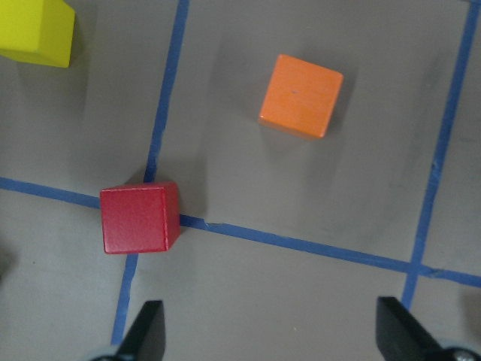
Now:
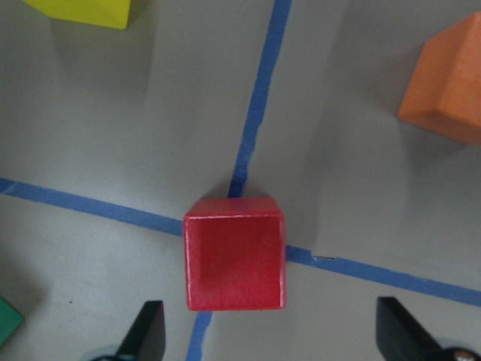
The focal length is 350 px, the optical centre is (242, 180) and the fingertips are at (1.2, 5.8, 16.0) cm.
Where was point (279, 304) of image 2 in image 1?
[165, 248]
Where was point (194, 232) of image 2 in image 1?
[107, 201]
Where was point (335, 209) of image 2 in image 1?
[219, 188]
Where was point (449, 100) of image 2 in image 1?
[265, 110]
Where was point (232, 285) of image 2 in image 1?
[133, 236]
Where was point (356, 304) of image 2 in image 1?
[238, 257]
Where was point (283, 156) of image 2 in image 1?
[181, 152]
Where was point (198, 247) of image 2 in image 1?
[110, 211]
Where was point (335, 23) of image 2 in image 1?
[211, 60]
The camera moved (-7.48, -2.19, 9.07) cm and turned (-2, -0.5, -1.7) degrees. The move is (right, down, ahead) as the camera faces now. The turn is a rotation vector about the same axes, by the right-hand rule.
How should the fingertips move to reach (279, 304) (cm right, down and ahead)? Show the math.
Match in image 1: (165, 248)
Lens distortion: small
Corrected for the turn = (165, 248) rotated by (2, 0.5, 1.7) degrees = (167, 233)
Disparity in x = 167 - 279 = -112 px
Pixels from centre = 167 - 242 = -75 px
Depth = (focal length * move right - pixels from centre * move ahead) / disparity = (350 * (-7.48) - (-75) * 9.07) / (-112) = (-2618 - (-680.25)) / (-112) = -1937.75 / (-112) = 17.3 cm
Right of the camera = (x - centre x) * depth / focal length = (279 - 242) * 17.3 / 350 = 1.8 cm
Down from the camera = (y - centre y) * depth / focal length = (304 - 180) * 17.3 / 350 = 6.1 cm
From the fingertips = (right, down, depth) - fingertips = (1.8, 6.1, 17.3) - (1.2, 5.8, 16.0) = (0.6, 0.3, 1.3) cm
Between the fingers? maybe
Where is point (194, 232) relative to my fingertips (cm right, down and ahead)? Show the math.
Match in image 1: (107, 201)
Lens distortion: small
Corrected for the turn = (107, 201) rotated by (2, 0.5, 1.7) degrees = (110, 185)
Disparity in x = 110 - 194 = -84 px
Pixels from centre = 110 - 242 = -132 px
Depth = (focal length * move right - pixels from centre * move ahead) / disparity = (350 * (-7.48) - (-132) * 9.07) / (-84) = (-2618 - (-1197.24)) / (-84) = -1420.76 / (-84) = 16.9 cm
Right of the camera = (x - centre x) * depth / focal length = (194 - 242) * 16.9 / 350 = -2.3 cm
Down from the camera = (y - centre y) * depth / focal length = (232 - 180) * 16.9 / 350 = 2.5 cm
From the fingertips = (right, down, depth) - fingertips = (-2.3, 2.5, 16.9) - (1.2, 5.8, 16.0) = (-3.5, -3.3, 0.9) cm
Between the fingers? no
